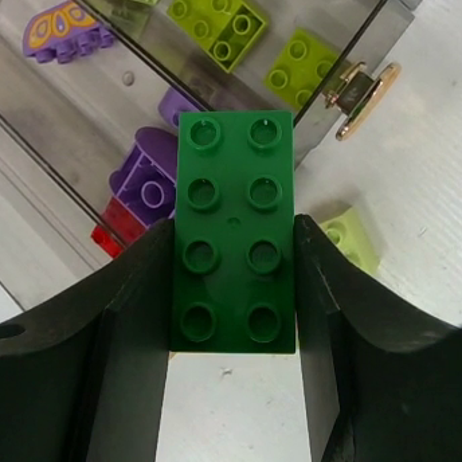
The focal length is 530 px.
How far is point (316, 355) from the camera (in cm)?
8.8
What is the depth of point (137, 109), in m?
0.308
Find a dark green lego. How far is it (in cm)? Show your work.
Position in the image: (233, 273)
Edges: (233, 112), (233, 352)
Span in pixels = 352 - 112 = 240 px
True span ≈ 6.1 cm
Distance from the camera = focal length · true span / span in pixels = 530 · 6.1 / 240 = 13.5 cm
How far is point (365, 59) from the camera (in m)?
0.216
